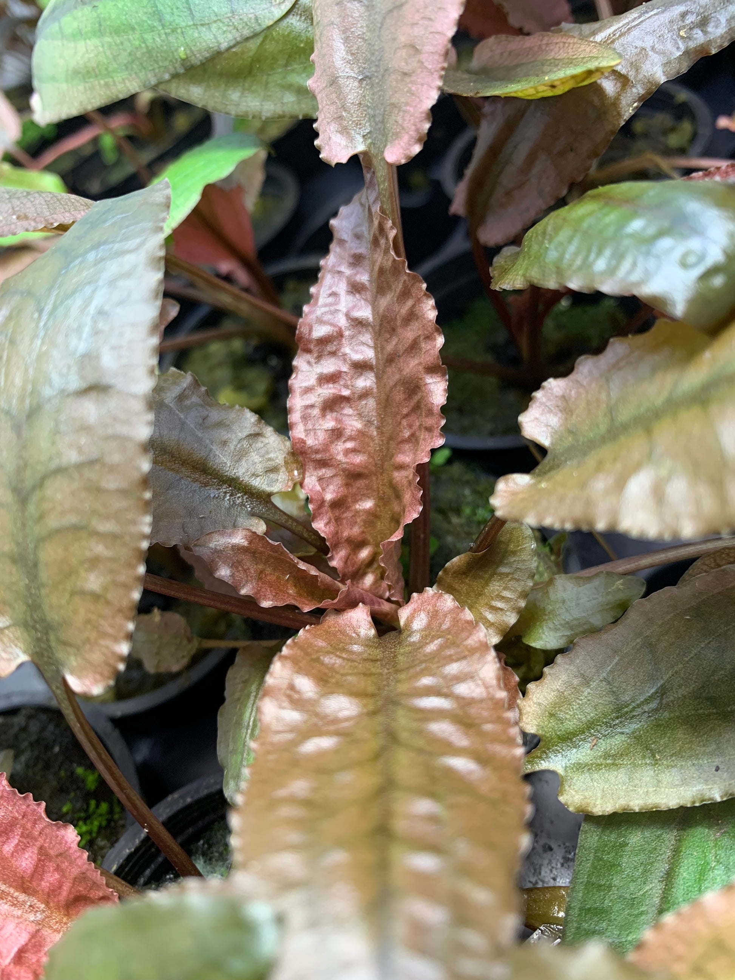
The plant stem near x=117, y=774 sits seventeen centimetres from the camera.
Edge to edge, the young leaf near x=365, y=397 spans three centimetres.
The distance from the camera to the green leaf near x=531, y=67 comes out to nineteen centimetres.
